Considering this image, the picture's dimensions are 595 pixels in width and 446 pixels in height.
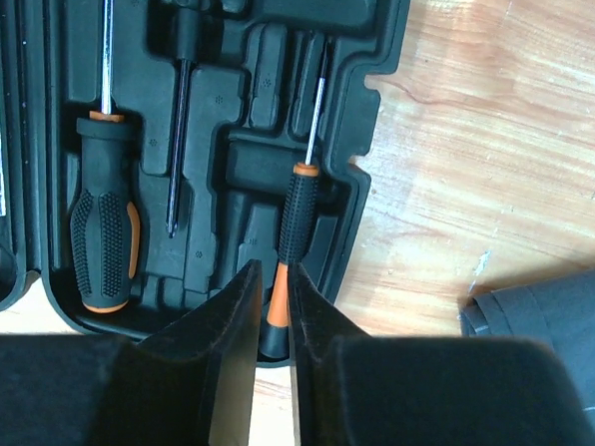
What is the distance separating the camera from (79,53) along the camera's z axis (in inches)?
6.44

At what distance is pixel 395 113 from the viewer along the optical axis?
0.187m

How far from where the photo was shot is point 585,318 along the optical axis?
185mm

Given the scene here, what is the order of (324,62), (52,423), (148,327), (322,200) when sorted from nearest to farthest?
1. (52,423)
2. (324,62)
3. (322,200)
4. (148,327)

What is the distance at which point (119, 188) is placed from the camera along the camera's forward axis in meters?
0.178

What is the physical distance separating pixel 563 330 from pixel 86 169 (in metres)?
0.236

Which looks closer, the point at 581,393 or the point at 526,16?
the point at 526,16

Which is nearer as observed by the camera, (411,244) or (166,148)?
(166,148)

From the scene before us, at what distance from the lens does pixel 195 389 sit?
0.049 m

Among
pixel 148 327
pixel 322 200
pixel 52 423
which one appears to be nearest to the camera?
pixel 52 423

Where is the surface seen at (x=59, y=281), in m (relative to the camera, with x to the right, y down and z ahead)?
(-0.119, 0.030, 0.191)

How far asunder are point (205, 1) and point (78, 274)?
0.135m

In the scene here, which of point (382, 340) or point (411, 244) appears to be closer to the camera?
point (382, 340)

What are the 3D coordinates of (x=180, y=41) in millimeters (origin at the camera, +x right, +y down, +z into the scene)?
(-49, -75, 159)

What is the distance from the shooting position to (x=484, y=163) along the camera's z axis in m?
0.191

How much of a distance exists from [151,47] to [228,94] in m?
0.038

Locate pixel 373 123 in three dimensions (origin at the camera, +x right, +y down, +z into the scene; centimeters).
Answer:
(3.1, -4.0, 15.6)

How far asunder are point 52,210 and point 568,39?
0.249 meters

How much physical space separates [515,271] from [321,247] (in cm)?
10.8

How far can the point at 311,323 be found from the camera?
87 mm

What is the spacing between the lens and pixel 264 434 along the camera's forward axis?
248mm

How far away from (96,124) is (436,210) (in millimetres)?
165

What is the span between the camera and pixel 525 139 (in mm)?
186
